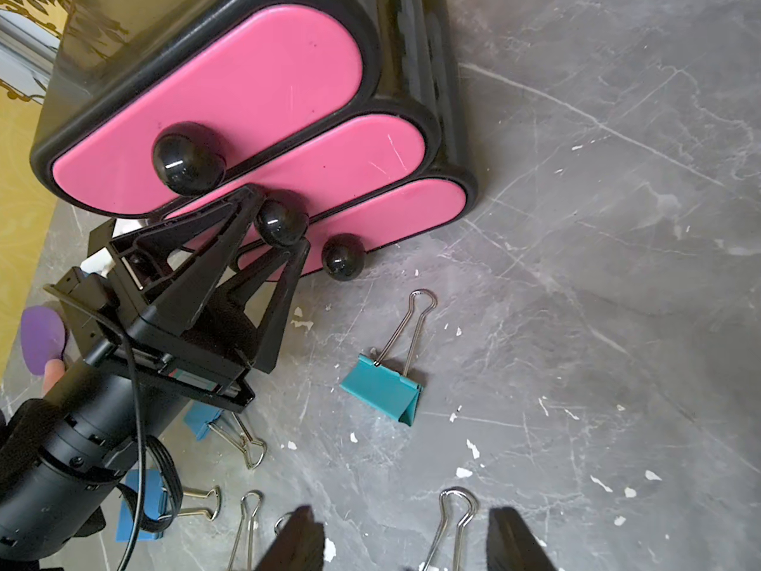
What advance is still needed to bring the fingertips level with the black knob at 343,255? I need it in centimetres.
20.0 centimetres
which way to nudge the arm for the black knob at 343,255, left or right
left
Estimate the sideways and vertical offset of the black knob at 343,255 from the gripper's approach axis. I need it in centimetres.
left 3.7 centimetres and down 2.3 centimetres
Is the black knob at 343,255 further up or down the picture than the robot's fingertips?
up
